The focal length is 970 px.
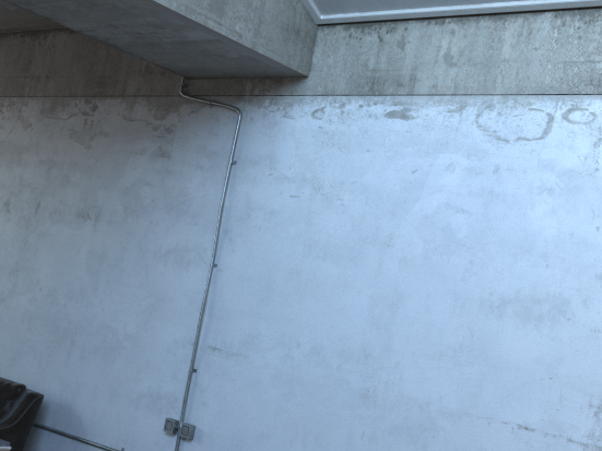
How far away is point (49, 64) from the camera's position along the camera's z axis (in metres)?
7.95

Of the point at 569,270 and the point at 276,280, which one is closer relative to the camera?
the point at 569,270

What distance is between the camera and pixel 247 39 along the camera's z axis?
18.8 ft

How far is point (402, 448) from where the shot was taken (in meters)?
5.34

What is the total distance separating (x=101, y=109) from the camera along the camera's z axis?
743 centimetres

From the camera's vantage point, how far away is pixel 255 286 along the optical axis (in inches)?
243

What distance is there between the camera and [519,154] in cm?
523

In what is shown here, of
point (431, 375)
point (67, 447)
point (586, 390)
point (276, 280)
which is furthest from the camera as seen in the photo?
point (67, 447)

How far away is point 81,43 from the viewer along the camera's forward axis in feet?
25.4

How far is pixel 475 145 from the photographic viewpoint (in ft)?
17.7

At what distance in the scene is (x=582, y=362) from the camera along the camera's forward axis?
15.9 feet

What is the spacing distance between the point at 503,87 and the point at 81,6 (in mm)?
2422

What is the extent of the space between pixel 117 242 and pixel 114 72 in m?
1.37

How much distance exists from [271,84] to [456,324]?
83.2 inches

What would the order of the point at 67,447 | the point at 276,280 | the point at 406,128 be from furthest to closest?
the point at 67,447
the point at 276,280
the point at 406,128

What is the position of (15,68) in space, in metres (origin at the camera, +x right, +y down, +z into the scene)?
(-2.47, -1.36, 8.24)

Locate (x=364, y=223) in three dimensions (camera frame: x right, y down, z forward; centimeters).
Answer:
(37, -1, 575)

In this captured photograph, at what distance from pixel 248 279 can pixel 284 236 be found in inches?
14.9

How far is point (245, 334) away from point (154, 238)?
112 cm

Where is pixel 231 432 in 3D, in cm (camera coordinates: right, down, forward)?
(-44, 129, 608)

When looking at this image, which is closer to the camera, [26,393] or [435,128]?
[435,128]

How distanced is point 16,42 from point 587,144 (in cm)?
527

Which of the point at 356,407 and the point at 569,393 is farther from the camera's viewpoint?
the point at 356,407
